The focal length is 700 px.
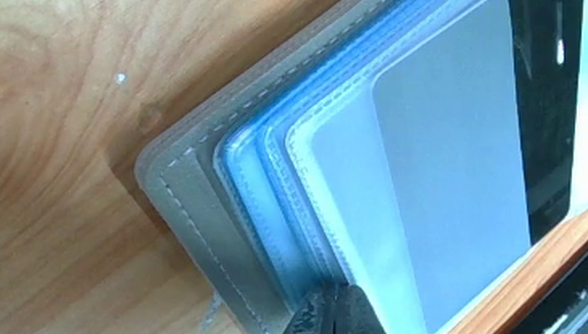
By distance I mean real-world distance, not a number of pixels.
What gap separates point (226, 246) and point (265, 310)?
0.069 feet

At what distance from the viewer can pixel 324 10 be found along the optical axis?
0.402 ft

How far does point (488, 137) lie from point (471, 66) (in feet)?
0.067

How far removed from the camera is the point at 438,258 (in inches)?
6.26

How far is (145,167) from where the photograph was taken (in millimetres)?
111

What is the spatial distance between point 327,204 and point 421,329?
59 mm

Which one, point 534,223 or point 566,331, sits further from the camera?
point 566,331

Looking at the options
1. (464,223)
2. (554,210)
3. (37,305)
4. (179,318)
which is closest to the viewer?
(37,305)

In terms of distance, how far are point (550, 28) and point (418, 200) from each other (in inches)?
1.73

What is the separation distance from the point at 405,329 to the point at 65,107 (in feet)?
0.324

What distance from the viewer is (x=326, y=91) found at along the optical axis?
0.116m

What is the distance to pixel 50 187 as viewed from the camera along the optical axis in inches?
4.17

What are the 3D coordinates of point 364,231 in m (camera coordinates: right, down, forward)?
(0.014, 0.013, 0.138)

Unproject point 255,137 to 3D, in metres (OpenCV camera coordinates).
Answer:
(-0.006, -0.005, 0.114)

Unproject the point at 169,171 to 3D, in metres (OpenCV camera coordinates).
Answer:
(-0.019, 0.001, 0.112)

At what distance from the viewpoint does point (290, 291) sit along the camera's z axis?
136mm

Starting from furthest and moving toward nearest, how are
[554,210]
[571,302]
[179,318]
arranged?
1. [571,302]
2. [554,210]
3. [179,318]

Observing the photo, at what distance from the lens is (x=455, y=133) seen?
0.140m

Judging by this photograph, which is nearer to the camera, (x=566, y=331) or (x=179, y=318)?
(x=179, y=318)

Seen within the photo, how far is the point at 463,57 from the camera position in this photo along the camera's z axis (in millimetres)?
131

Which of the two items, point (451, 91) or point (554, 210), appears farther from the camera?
point (554, 210)

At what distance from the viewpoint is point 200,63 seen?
112 millimetres
